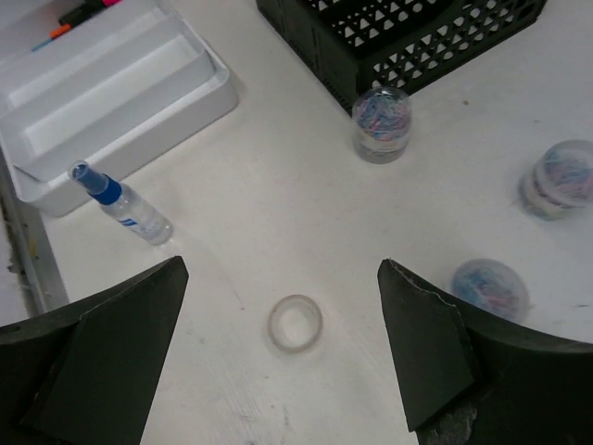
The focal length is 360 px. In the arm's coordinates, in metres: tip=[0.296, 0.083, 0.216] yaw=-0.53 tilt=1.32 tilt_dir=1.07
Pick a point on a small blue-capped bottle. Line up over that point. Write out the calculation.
Small blue-capped bottle: at (118, 199)
Spot straight below the gripper: (313, 336)
Gap right in the image ≈ -0.161 m
Gap up in the image ≈ 0.103 m
Image right, in the arm's axes = (cos(yaw), sin(yaw)) = (cos(-0.53), sin(-0.53)) = (0.863, -0.506)
Image up, in the arm's axes = (-sin(yaw), cos(yaw)) = (0.506, 0.863)
Move = gap right * image right + gap up * image up = -0.161 * (0.863, -0.506) + 0.103 * (0.506, 0.863) = (-0.087, 0.170) m
New position = tip + move = (0.296, 0.083) + (-0.087, 0.170) = (0.209, 0.253) m
Distance to move = sqrt((-0.087)^2 + 0.170^2) = 0.191 m
Lined up before the move (within 0.02 m)? 0.191 >= 0.02, so no
